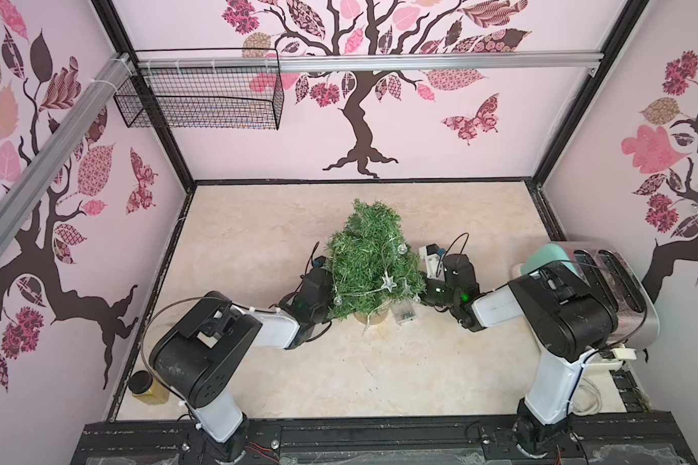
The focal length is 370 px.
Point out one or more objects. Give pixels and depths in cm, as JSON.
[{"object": "black wire basket", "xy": [252, 98], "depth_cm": 82.9}]
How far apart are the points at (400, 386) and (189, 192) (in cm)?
91.3
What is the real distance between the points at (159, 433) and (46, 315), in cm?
33.5
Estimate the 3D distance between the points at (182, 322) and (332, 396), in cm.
44.9
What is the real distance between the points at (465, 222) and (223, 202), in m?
0.771
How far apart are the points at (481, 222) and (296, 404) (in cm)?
73.5
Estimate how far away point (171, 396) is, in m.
0.817
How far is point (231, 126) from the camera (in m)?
0.894
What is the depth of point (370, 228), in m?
0.652
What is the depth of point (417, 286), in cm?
74.4
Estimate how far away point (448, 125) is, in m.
1.149
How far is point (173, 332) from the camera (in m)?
0.490
